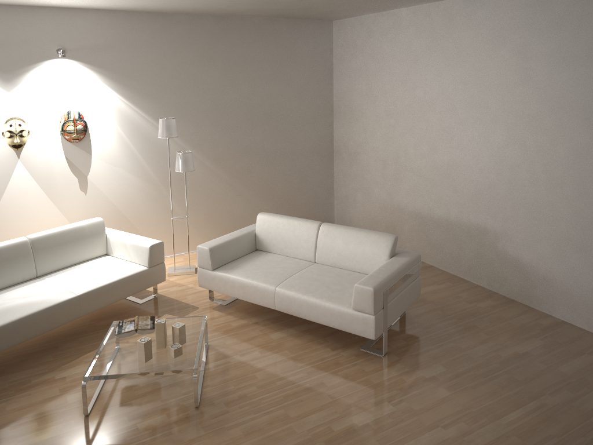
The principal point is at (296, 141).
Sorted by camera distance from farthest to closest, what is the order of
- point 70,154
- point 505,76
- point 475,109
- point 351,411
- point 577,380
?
1. point 70,154
2. point 475,109
3. point 505,76
4. point 577,380
5. point 351,411

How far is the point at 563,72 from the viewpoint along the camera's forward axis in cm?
408

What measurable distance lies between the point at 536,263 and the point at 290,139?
3.28 metres

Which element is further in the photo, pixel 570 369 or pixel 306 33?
pixel 306 33

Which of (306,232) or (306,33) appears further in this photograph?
(306,33)

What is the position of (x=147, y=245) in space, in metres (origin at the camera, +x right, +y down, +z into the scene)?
(-1.35, 0.95, 4.59)

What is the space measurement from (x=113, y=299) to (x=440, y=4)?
414 cm

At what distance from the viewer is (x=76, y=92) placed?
17.3 feet

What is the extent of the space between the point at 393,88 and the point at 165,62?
261 centimetres

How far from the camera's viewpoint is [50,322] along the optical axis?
3.83m

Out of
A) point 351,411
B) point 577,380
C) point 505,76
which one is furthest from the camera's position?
point 505,76

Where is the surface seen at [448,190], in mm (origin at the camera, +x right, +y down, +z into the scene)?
(1572, 513, 5245)

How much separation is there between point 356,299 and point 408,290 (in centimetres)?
64

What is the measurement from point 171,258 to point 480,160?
357 centimetres

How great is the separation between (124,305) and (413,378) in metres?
2.68

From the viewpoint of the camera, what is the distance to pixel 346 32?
6.55m

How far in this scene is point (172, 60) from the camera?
226 inches

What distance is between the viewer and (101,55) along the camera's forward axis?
535 cm

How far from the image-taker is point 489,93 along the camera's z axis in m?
4.72

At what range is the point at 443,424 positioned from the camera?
3011mm

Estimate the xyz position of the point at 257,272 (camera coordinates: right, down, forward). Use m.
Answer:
(-0.34, 1.13, 4.37)

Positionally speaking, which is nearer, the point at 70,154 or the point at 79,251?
the point at 79,251

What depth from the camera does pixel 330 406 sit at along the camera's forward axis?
3193 mm
